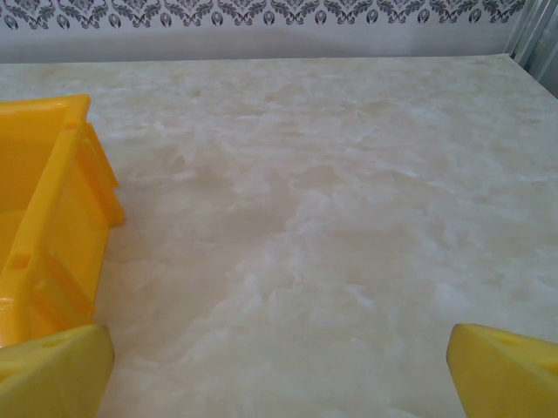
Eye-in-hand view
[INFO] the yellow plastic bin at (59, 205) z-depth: 15 centimetres
